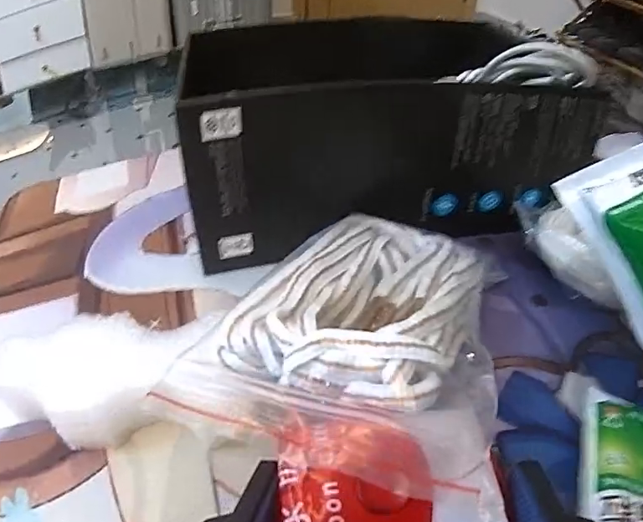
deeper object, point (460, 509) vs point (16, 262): point (16, 262)
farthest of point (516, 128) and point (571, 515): point (516, 128)
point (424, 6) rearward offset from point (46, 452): 85.2 in
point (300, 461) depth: 3.9 in
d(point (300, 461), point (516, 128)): 6.2 in
